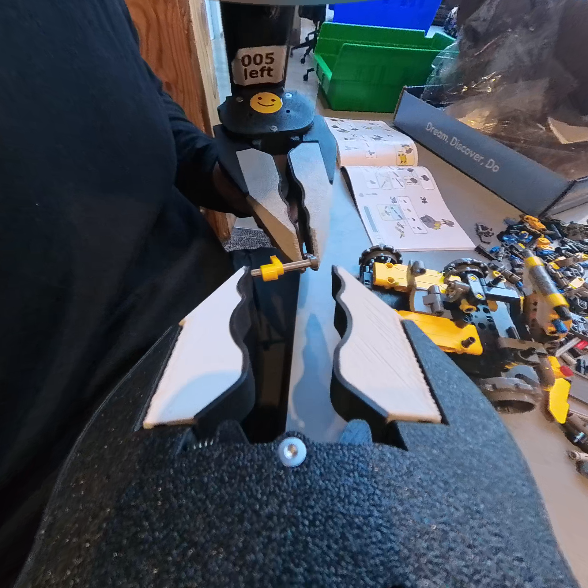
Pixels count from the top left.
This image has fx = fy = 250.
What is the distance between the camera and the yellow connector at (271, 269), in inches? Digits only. 5.3
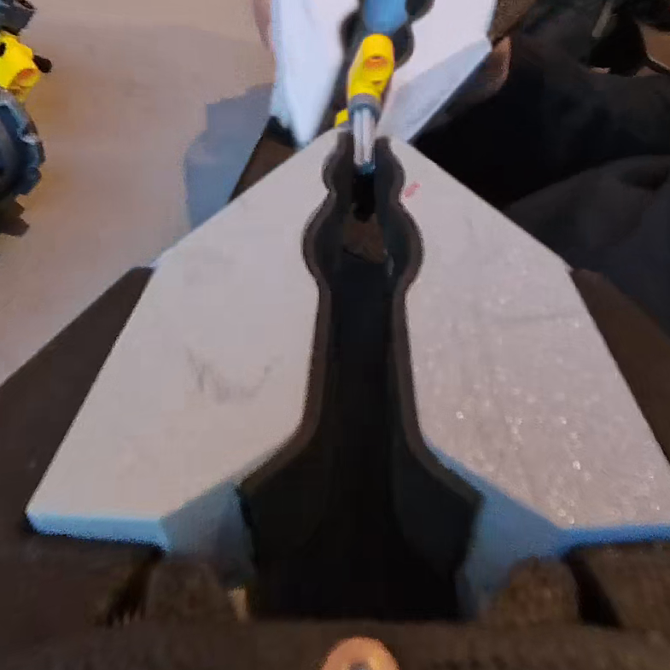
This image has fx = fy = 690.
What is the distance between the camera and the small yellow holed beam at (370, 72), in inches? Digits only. 5.7
